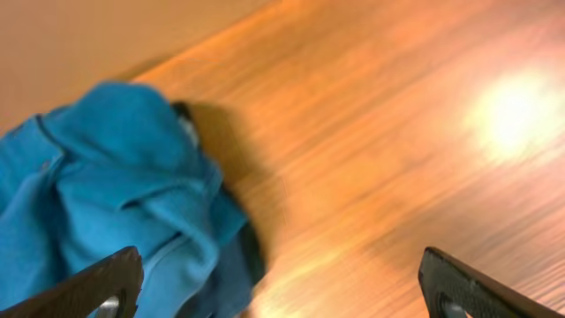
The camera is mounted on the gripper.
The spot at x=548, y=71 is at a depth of 381 mm.
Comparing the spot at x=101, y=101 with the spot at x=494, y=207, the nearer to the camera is the spot at x=101, y=101.
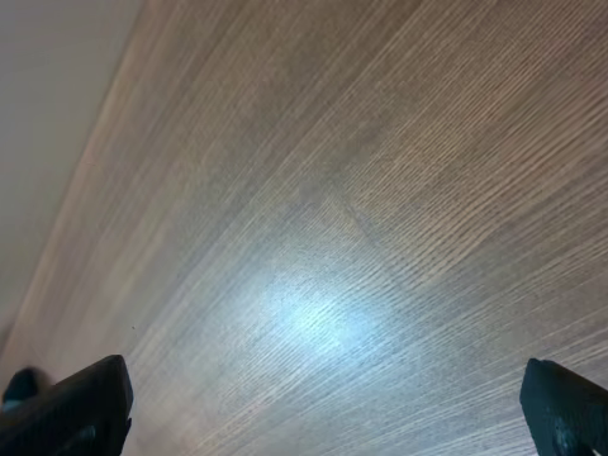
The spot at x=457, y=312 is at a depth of 260 mm.
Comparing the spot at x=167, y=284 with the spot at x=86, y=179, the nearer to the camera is the spot at x=167, y=284.
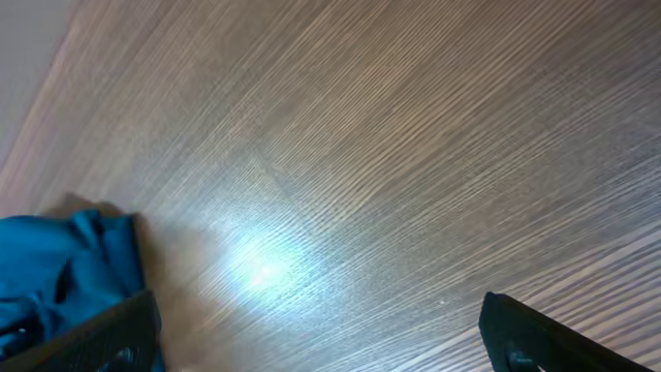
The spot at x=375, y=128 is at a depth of 256 mm.
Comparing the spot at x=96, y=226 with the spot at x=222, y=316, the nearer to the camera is the spot at x=222, y=316.
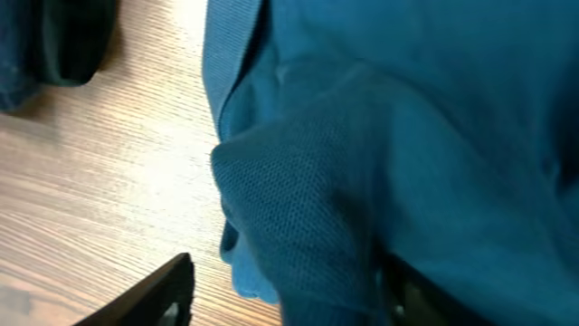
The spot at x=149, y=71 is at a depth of 189 mm.
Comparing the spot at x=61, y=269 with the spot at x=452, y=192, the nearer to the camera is the spot at x=452, y=192.
